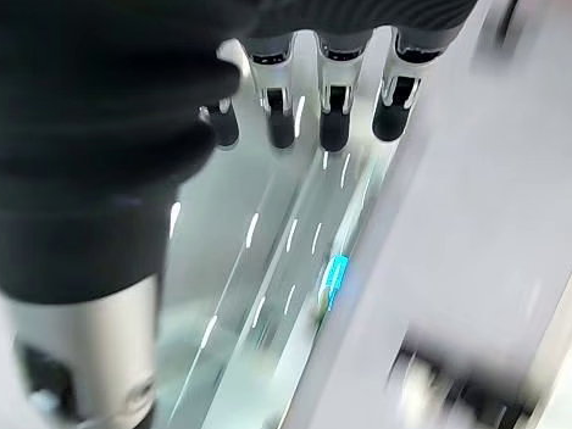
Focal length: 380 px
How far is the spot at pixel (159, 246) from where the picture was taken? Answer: Around 7.5 cm.
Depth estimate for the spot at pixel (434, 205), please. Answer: Around 61.2 cm.
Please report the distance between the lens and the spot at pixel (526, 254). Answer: Around 55.6 cm.
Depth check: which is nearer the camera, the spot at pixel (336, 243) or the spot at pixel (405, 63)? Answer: The spot at pixel (405, 63).
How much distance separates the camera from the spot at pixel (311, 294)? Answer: Around 66.3 cm.
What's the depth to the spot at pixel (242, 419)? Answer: Around 67.4 cm.
